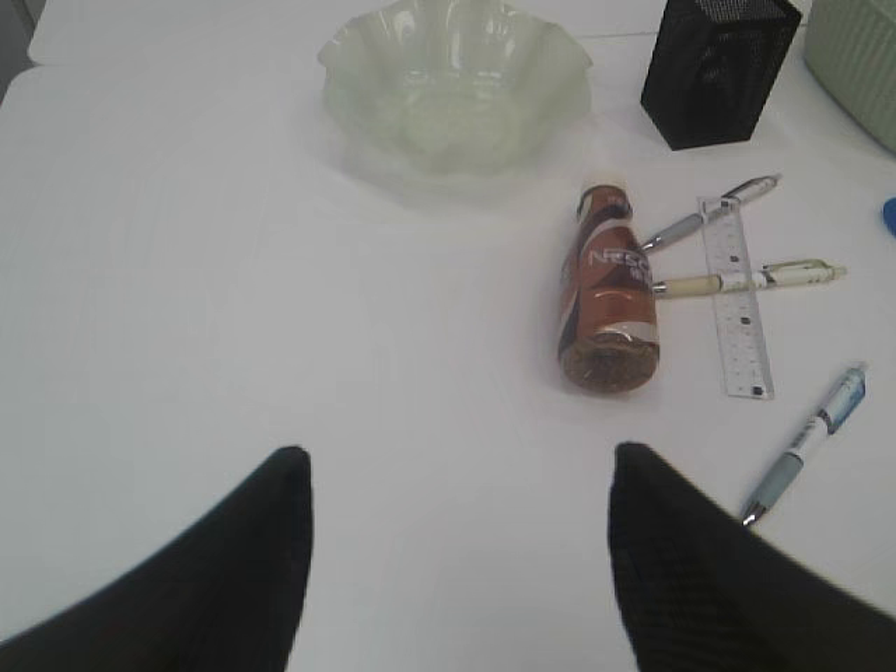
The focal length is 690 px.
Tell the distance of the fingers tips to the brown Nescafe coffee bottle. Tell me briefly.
Something like 272 mm.
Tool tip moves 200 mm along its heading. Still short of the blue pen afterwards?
Yes.
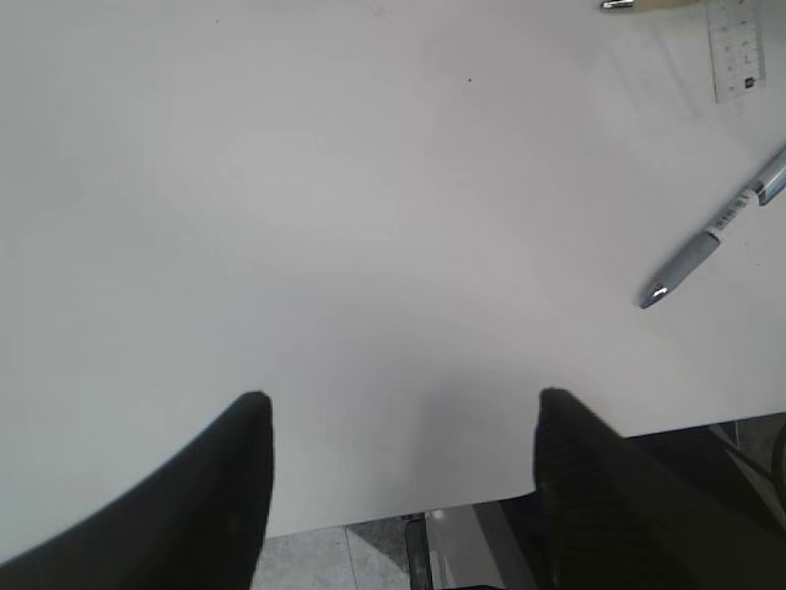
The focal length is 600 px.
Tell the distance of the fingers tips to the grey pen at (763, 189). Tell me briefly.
Something like 316 mm.
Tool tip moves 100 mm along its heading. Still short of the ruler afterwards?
Yes.
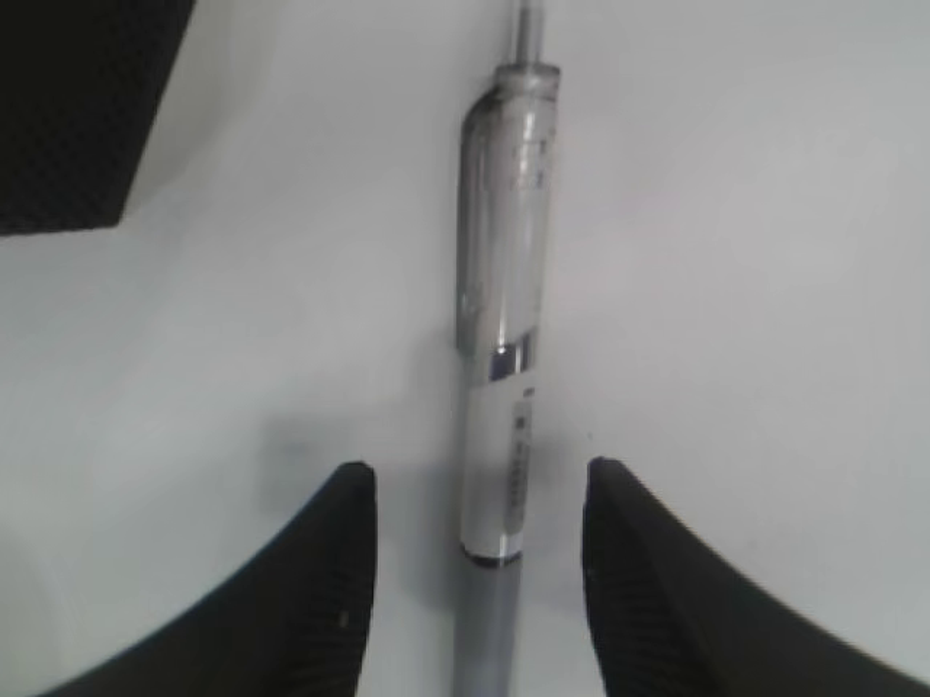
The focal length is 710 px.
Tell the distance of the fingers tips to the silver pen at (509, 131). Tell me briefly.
Something like 64 mm.
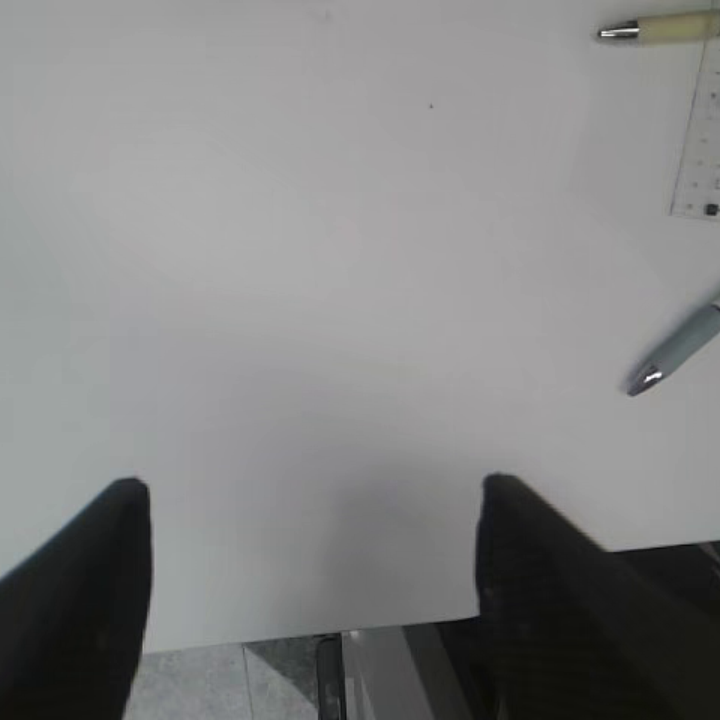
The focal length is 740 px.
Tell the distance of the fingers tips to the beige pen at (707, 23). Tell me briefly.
Something like 327 mm.
